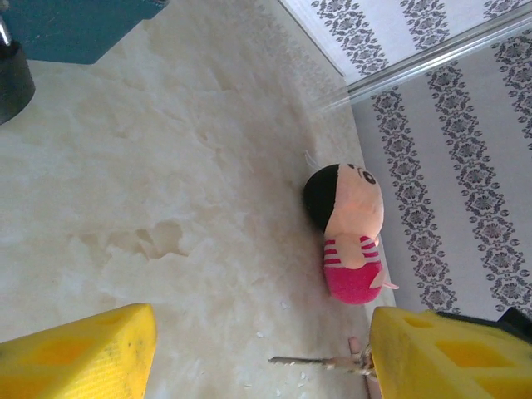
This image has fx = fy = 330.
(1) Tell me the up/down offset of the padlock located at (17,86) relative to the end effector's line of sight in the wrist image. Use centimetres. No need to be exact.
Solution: 5 cm up
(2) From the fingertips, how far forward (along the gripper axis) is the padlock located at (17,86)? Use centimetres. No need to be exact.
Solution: 10 cm
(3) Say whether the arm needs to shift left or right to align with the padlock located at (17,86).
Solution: left
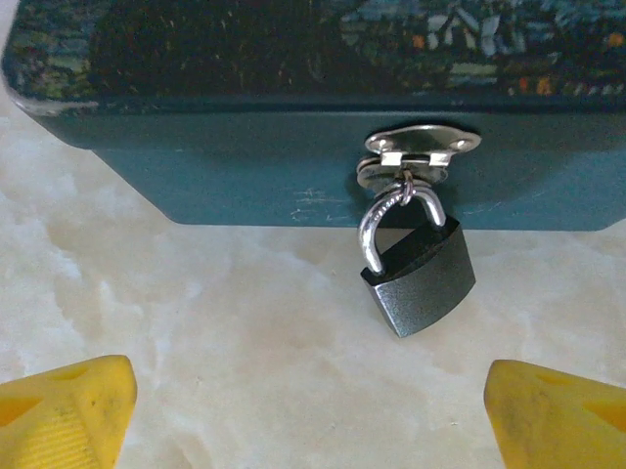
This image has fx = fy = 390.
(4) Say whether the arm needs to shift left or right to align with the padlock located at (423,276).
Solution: right
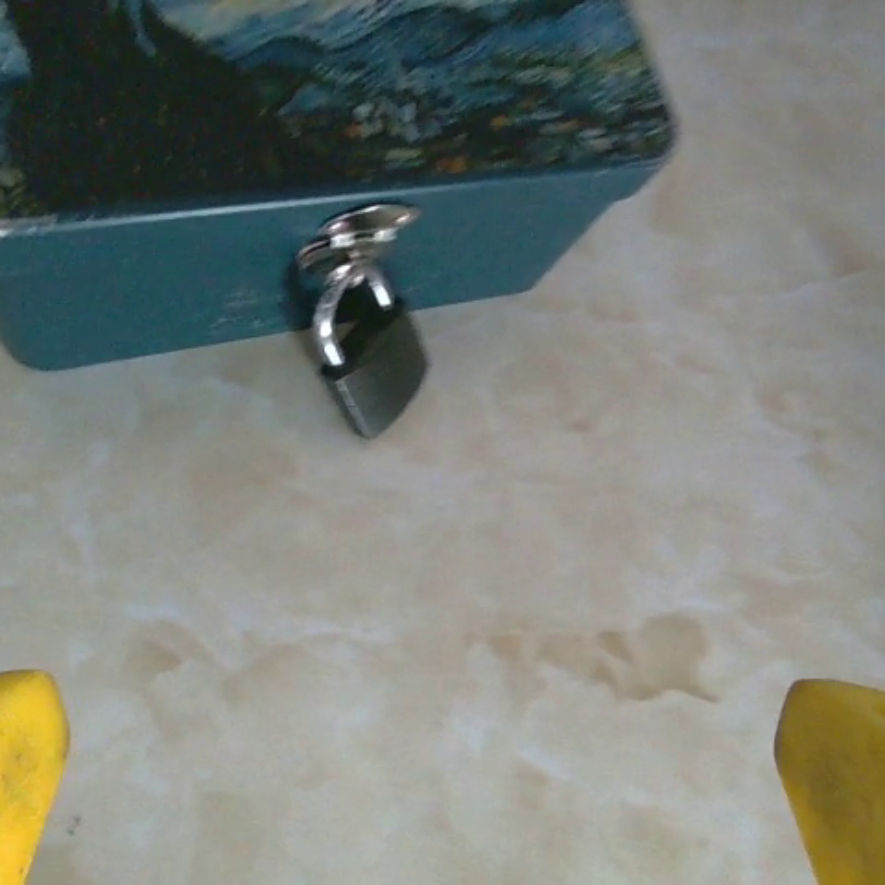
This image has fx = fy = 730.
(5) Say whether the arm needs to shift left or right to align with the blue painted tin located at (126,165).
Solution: left
